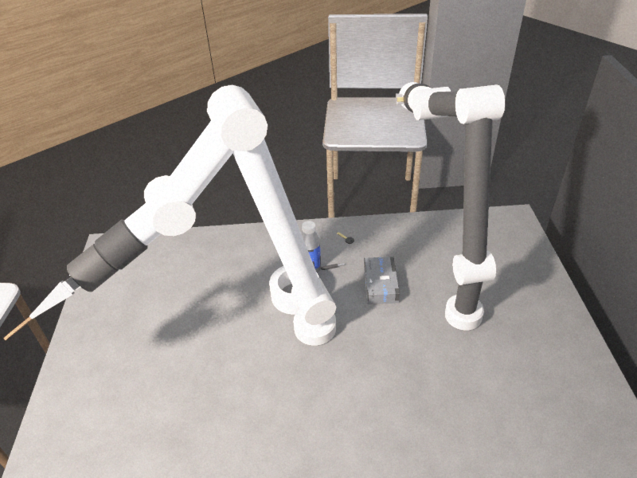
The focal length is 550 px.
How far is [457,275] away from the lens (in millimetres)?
1113

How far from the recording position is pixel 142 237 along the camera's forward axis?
0.883 metres

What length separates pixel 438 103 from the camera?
1.064 m

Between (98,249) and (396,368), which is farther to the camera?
(396,368)

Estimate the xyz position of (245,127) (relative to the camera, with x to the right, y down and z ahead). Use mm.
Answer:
(-102, -157, 778)

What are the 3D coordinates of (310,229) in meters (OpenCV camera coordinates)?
(-0.017, -0.020, 1.238)

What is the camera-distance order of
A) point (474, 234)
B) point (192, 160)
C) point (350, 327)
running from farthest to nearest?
1. point (350, 327)
2. point (474, 234)
3. point (192, 160)

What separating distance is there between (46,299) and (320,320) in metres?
0.512

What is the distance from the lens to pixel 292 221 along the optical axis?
0.950 metres

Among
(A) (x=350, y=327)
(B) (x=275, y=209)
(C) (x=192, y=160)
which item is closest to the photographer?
(C) (x=192, y=160)

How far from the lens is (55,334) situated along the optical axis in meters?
1.214

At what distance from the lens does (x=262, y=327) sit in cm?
120.7

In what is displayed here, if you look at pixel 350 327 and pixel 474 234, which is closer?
pixel 474 234

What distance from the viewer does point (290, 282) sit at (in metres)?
1.295

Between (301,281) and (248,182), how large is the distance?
257 mm

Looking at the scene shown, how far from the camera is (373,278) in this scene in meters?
1.259

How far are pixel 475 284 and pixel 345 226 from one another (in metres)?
0.434

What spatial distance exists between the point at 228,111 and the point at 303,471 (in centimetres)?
62.5

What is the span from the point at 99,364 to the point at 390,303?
2.084ft

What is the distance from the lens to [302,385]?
109.6 centimetres

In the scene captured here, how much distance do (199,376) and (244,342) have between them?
0.118m

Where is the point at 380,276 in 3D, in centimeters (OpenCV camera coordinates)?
(14.1, 8.6, 126.2)
